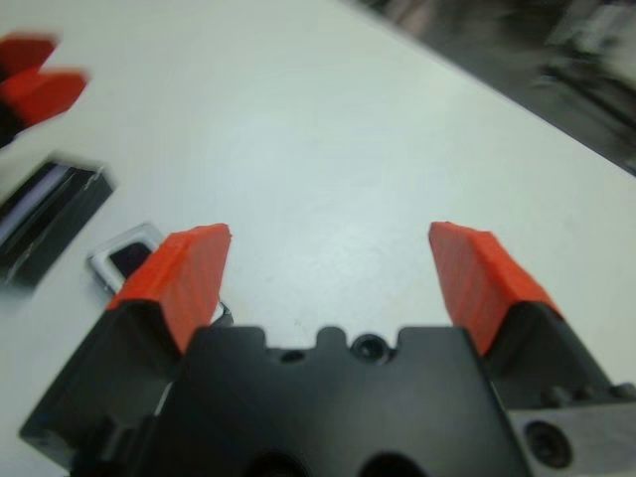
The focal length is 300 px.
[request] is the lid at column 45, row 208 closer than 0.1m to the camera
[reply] No
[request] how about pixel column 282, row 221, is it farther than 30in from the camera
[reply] No
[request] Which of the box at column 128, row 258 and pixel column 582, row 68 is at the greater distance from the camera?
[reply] Pixel column 582, row 68
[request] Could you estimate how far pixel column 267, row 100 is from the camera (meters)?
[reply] 0.383m
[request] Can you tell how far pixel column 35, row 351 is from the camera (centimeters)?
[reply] 19.4cm
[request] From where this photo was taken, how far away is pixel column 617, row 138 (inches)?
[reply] 77.1in
